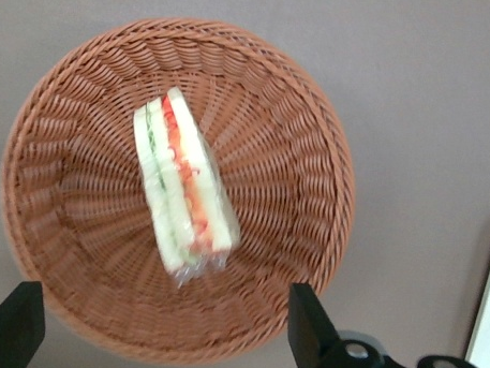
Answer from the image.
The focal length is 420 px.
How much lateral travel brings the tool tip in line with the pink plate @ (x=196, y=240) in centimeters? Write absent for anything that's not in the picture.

absent

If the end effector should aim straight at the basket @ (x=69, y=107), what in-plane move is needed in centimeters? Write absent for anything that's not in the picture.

10.0 centimetres left; 6.0 centimetres up

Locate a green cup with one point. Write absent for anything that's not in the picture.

absent

